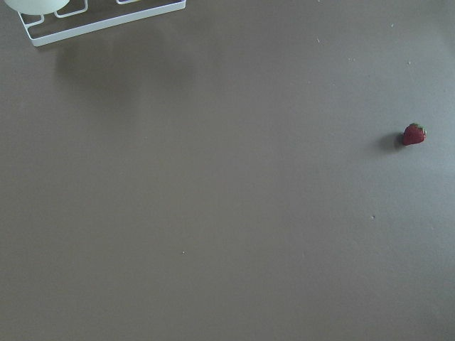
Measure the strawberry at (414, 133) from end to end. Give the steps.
Actual size ≈ 3.2 cm
Opposite edges: (414, 123), (414, 143)
Size in pixels = 143 - 123 = 20 px
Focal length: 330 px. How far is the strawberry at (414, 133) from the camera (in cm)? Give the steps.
Depth = focal length × actual size / size in pixels = 330 × 3.2 / 20 = 52.8 cm
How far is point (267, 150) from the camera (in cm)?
47.9
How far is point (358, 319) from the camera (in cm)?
43.7
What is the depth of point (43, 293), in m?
0.370
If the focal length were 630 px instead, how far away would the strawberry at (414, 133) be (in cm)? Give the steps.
Depth = focal length × actual size / size in pixels = 630 × 3.2 / 20 = 100.8 cm
